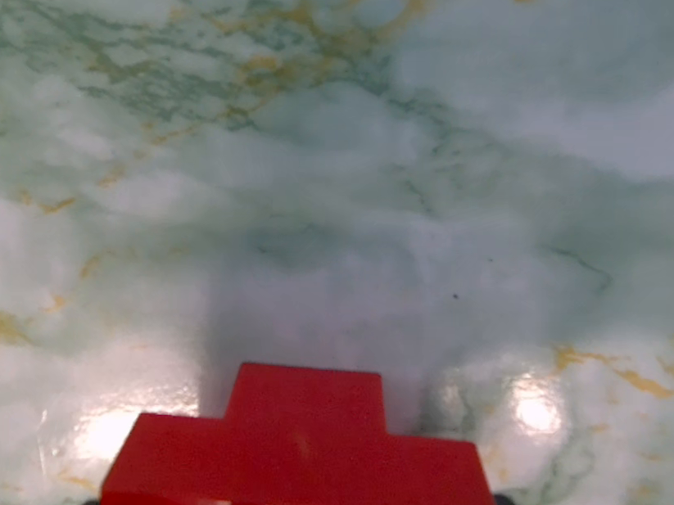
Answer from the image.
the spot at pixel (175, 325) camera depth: 0.120 m
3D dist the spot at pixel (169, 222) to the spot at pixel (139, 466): 0.045 m
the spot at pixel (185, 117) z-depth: 0.105 m
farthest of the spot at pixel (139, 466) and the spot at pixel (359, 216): the spot at pixel (359, 216)
